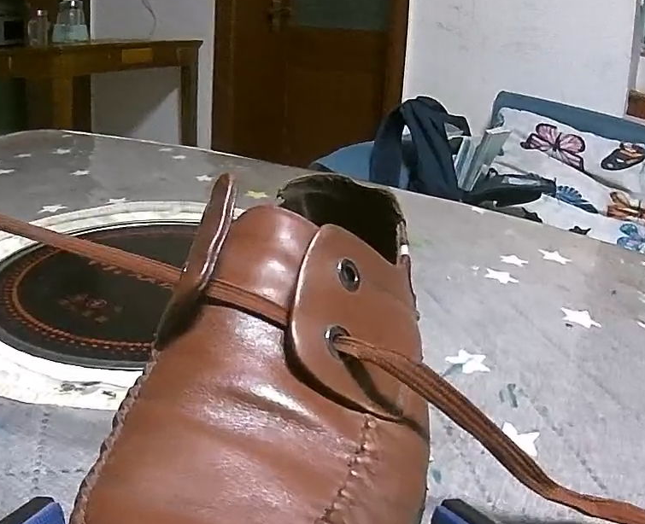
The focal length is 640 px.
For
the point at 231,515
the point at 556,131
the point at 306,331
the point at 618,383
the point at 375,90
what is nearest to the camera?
the point at 231,515

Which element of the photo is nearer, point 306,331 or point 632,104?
point 306,331

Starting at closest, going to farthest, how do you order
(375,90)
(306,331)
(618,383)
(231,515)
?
(231,515)
(306,331)
(618,383)
(375,90)

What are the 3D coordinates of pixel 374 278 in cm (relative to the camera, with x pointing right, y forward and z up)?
(1.8, 21.9, -0.6)

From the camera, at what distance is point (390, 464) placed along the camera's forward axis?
0.570ft

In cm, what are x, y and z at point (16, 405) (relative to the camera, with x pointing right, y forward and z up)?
(-13.2, 24.8, -6.0)

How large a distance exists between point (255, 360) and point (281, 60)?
268.9cm

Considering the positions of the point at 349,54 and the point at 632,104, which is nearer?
the point at 632,104

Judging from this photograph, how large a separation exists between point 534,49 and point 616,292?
1.72 m

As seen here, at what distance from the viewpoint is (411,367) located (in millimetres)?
195

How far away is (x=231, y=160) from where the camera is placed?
737 millimetres

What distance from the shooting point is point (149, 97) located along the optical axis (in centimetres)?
282.0

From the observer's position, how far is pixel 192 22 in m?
2.58

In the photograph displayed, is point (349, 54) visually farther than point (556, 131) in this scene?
Yes

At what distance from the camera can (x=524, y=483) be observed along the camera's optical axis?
0.700 ft

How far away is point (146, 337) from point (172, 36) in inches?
103.13

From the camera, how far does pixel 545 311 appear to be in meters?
0.40

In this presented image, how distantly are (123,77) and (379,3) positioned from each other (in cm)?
127.4

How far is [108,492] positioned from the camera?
0.14 metres

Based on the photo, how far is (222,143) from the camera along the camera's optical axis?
8.871 feet

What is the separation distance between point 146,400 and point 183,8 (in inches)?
107.67

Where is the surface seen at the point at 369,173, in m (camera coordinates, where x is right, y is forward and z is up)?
(0.109, 1.447, 0.203)

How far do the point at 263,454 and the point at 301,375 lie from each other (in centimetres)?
3.0
